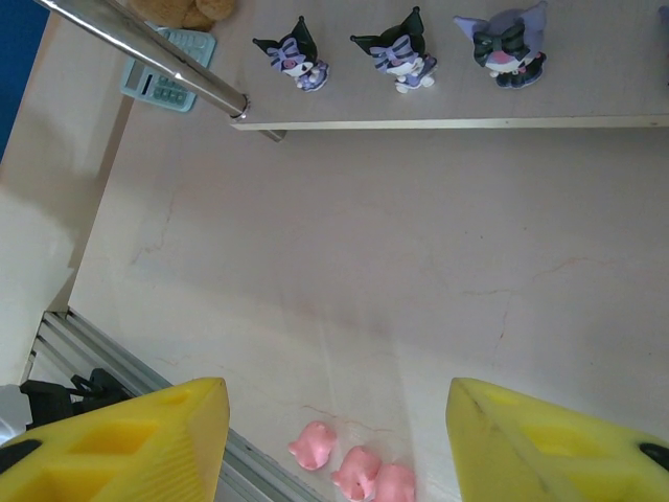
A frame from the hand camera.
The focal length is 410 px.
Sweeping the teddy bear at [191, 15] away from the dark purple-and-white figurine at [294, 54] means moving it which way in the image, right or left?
Left.

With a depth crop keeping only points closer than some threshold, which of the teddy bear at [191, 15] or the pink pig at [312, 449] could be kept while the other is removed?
The pink pig.

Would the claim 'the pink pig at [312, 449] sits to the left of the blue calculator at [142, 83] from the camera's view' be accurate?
No.

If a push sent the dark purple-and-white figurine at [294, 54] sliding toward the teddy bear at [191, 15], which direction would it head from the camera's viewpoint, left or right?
Left.

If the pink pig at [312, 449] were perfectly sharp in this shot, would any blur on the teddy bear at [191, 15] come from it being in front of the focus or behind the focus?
Behind the focus.

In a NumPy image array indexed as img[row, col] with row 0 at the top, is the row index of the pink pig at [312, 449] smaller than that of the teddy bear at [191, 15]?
No.

